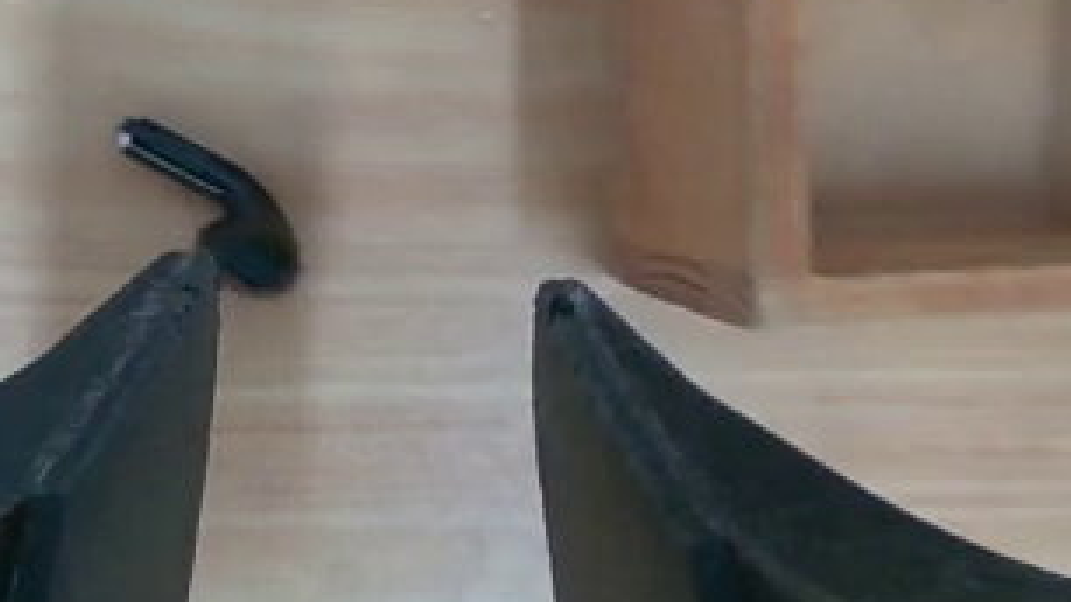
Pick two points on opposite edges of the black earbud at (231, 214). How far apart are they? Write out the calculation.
Actual size ≈ 3.0 cm
Endpoints: (156, 124), (290, 285)
Size in the image = √((290 - 156)² + (285 - 124)²) = 209 px
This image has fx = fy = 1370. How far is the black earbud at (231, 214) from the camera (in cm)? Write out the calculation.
Distance = focal length · actual size / size in the image = 1370 · 3.0 / 209 = 19.7 cm
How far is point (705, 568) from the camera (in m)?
0.071
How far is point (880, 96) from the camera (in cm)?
21.4
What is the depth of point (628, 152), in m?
0.201
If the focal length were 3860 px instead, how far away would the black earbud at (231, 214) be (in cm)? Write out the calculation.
Distance = focal length · actual size / size in the image = 3860 · 3.0 / 209 = 55.4 cm
